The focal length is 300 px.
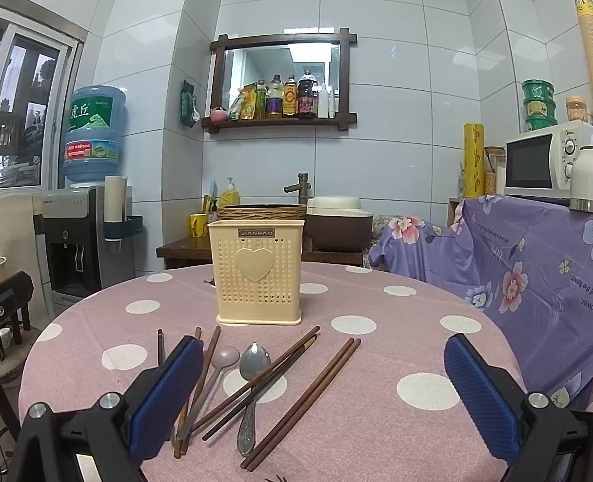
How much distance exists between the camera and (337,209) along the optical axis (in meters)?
0.974

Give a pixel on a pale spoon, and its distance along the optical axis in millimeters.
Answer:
(221, 361), 321 millimeters

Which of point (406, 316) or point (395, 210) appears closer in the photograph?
point (406, 316)

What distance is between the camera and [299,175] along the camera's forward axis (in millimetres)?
1360

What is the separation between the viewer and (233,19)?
1.343 metres

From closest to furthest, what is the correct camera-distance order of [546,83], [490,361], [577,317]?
[490,361], [577,317], [546,83]

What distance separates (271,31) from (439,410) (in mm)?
1728

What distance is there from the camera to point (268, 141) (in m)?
1.436

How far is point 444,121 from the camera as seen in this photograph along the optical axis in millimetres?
1315

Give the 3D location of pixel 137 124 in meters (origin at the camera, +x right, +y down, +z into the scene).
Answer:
(-0.689, -0.499, 1.085)

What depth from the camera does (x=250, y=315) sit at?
0.448 metres

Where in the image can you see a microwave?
(543,158)

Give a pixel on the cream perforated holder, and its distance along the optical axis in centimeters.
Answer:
(257, 273), 43.4 centimeters

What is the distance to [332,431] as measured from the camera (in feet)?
0.722

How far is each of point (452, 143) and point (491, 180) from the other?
33.0cm

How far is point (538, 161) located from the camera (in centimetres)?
73.9

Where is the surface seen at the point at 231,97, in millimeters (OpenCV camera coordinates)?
(-352, -753, 1434)

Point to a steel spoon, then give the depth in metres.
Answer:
[254, 356], 0.316 metres

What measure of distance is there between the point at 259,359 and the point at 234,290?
15.0 centimetres

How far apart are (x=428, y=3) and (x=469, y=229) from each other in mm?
1331

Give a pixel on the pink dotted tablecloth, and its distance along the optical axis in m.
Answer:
[421,449], 0.185 m

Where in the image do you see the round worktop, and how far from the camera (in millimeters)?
(372, 424), 222 millimeters

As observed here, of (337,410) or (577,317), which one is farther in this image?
(577,317)
